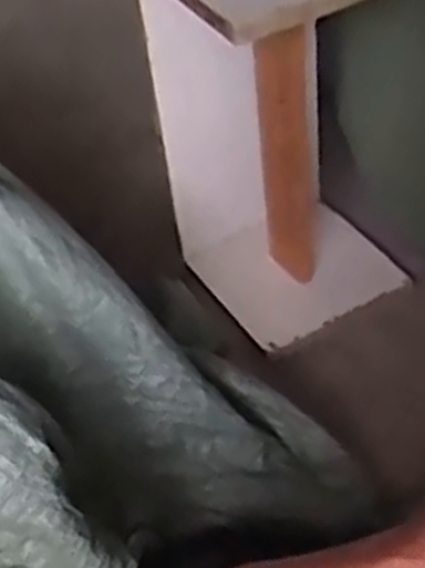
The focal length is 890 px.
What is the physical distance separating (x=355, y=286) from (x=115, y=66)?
634 millimetres

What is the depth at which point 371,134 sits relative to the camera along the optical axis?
105.8cm

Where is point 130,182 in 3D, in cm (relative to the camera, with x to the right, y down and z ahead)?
(-14.9, -18.2, 163.8)

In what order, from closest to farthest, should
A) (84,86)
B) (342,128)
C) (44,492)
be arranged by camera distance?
(44,492) < (342,128) < (84,86)

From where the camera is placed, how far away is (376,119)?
1.034 meters

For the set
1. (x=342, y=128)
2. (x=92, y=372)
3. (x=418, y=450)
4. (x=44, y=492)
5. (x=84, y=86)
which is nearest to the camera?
(x=44, y=492)

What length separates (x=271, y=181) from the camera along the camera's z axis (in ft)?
3.396

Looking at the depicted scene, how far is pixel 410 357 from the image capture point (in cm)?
98.6

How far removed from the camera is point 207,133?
100.8 cm

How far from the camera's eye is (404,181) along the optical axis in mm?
1071

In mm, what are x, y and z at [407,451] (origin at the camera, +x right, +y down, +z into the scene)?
(222, 189, 991)

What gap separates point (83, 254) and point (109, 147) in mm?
853

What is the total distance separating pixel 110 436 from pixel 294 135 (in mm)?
385

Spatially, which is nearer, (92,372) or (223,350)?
(92,372)

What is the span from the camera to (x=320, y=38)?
3.411 feet

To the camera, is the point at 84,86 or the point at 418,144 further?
the point at 84,86

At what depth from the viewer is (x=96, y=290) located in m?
0.810

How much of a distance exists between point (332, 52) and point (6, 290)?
1.573ft

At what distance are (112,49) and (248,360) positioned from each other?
0.685 m

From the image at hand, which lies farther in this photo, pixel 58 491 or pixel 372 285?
pixel 372 285

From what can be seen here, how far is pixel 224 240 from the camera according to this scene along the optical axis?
1.108 metres

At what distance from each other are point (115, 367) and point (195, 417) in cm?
9.3

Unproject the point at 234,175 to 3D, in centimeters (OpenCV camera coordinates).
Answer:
(2.5, -12.4, 104.2)
